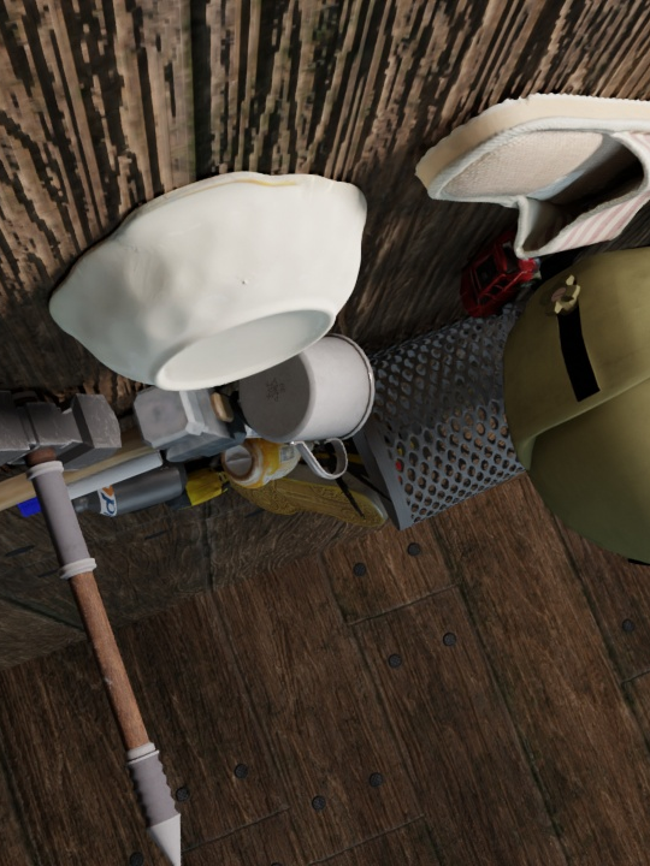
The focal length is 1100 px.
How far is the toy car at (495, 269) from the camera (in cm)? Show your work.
Opposite edges: (468, 315), (537, 258)
True size across the line of sight ≈ 6.6 cm
Size in pixels = √((537 - 468)² + (315 - 258)²) = 89 px
Depth = focal length × true size / size in pixels = 1100 × 6.6 / 89 = 81.6 cm
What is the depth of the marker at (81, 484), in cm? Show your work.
Opposite edges: (20, 512), (161, 457)
True size across the line of sight ≈ 13.7 cm
Size in pixels = √((161 - 20)² + (512 - 457)²) = 151 px
Depth = focal length × true size / size in pixels = 1100 × 13.7 / 151 = 99.8 cm
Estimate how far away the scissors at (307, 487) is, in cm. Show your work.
Opposite edges: (220, 474), (380, 500)
True size across the line of sight ≈ 13.2 cm
Size in pixels = √((380 - 220)² + (500 - 474)²) = 162 px
Depth = focal length × true size / size in pixels = 1100 × 13.2 / 162 = 89.6 cm
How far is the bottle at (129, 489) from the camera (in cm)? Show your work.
Opposite edges: (77, 512), (185, 470)
True size across the line of sight ≈ 11.0 cm
Size in pixels = √((185 - 77)² + (512 - 470)²) = 116 px
Depth = focal length × true size / size in pixels = 1100 × 11.0 / 116 = 104.3 cm
